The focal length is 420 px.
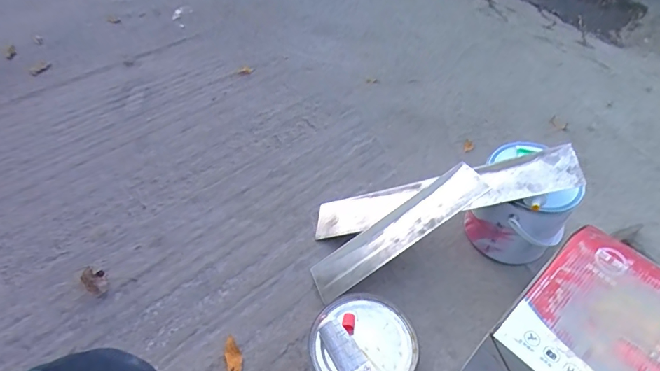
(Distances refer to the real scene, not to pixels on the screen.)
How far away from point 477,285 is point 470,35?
94.0 cm

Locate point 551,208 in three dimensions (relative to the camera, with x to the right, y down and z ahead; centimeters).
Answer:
(35.6, 3.7, 67.4)

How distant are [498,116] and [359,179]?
43.5 cm

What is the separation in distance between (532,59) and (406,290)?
2.977 ft

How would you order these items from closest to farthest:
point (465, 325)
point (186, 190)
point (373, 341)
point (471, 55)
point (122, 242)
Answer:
point (373, 341)
point (465, 325)
point (122, 242)
point (186, 190)
point (471, 55)

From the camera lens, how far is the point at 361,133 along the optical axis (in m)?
1.043

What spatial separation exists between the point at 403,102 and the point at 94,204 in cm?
78.4

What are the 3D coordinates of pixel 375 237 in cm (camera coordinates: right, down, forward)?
(8.2, 9.4, 75.1)

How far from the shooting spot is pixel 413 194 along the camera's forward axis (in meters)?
0.775

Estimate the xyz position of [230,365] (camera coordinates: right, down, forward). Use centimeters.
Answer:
(-15.8, 28.5, 66.5)

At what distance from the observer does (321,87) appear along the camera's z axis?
46.70 inches

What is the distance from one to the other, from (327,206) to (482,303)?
0.344m

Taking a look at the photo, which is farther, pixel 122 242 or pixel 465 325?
pixel 122 242

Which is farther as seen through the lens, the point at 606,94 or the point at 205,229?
the point at 606,94

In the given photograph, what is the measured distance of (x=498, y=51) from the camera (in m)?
1.309

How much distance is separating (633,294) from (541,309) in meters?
0.135

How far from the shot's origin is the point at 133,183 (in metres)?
0.919

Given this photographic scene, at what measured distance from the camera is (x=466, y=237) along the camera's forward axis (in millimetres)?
836

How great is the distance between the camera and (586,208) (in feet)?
2.919

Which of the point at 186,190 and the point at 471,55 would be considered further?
the point at 471,55

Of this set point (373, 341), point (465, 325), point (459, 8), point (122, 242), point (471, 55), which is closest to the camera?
point (373, 341)

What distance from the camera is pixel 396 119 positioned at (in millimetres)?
1094

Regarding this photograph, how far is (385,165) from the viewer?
3.172ft
